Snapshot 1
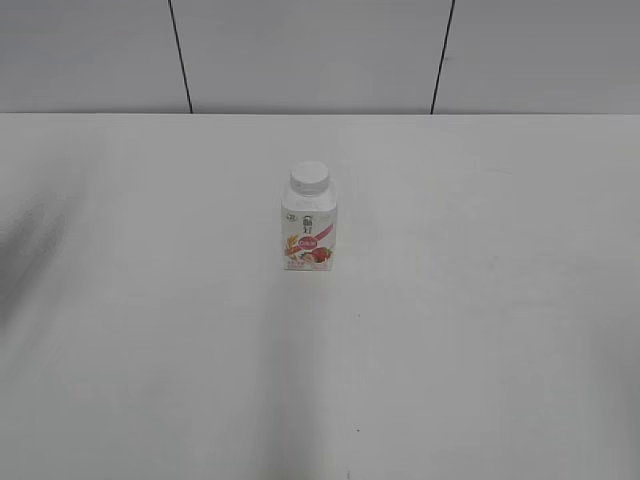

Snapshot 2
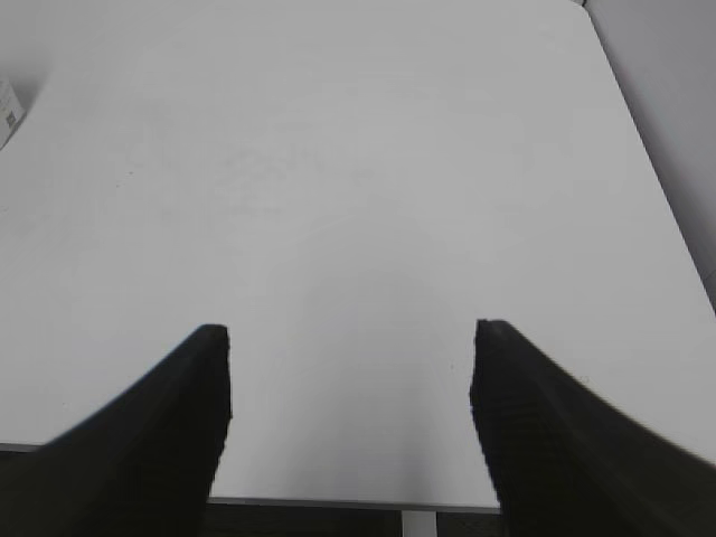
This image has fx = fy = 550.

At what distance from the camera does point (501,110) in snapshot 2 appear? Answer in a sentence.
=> Seen from the camera, point (501,110) in snapshot 2 lies at a depth of 54.6 centimetres.
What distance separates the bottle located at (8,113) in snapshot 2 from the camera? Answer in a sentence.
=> The z-distance from the camera to the bottle located at (8,113) in snapshot 2 is 44.9 centimetres.
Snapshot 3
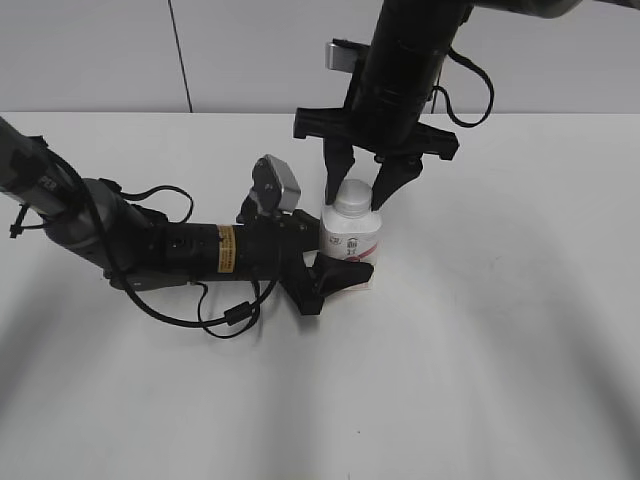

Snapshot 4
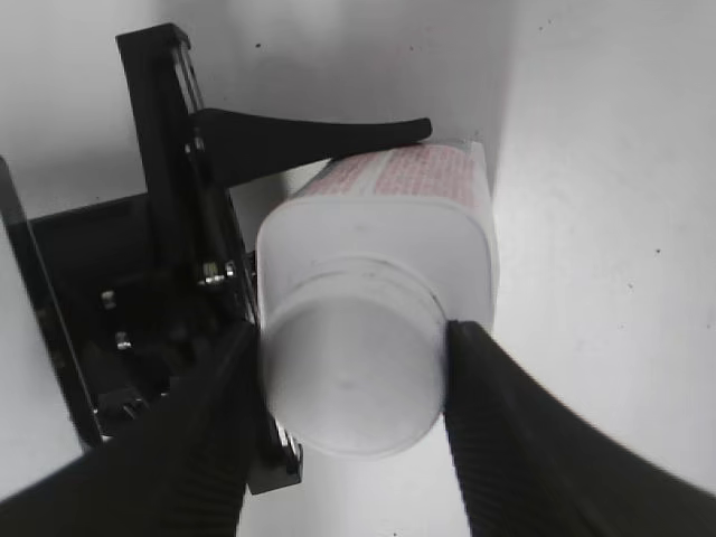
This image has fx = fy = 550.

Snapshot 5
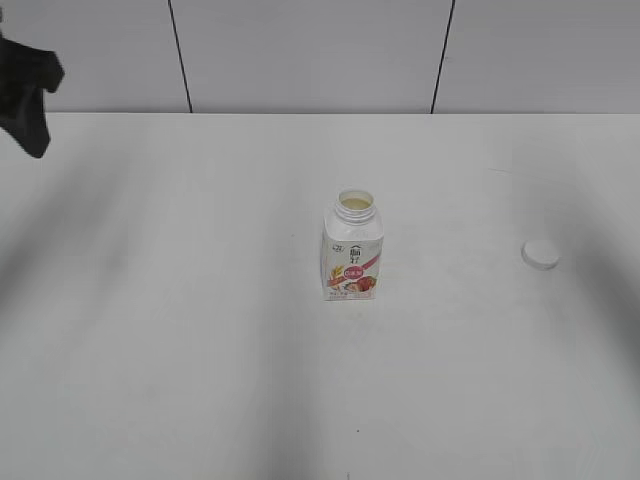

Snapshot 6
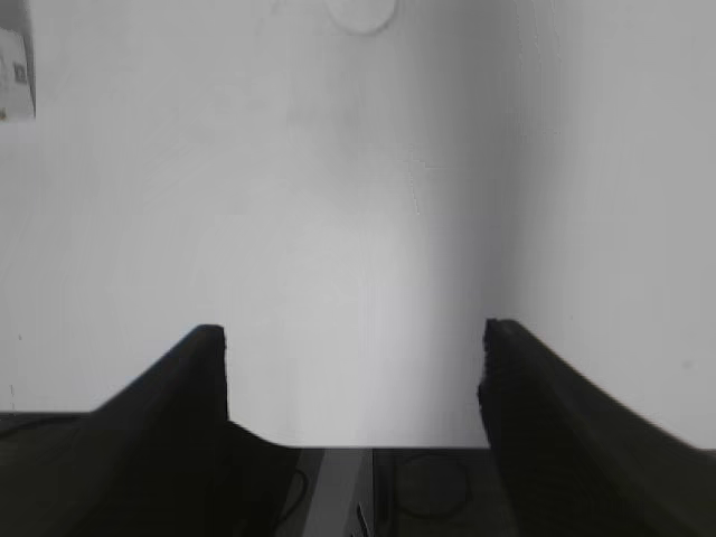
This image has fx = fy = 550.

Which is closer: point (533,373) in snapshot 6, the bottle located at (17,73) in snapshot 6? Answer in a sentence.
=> Of the two, point (533,373) in snapshot 6 and the bottle located at (17,73) in snapshot 6, the one nearest the camera is point (533,373) in snapshot 6.
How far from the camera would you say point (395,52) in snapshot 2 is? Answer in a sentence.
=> The distance from the camera to point (395,52) in snapshot 2 is 58.6 centimetres.
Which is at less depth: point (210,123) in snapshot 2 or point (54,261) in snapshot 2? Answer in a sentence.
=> Of point (210,123) in snapshot 2 and point (54,261) in snapshot 2, the shallower in depth is point (54,261) in snapshot 2.
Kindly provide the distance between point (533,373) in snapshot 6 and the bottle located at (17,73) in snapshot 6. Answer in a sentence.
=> The straight-line distance between point (533,373) in snapshot 6 and the bottle located at (17,73) in snapshot 6 is 35.5 centimetres.
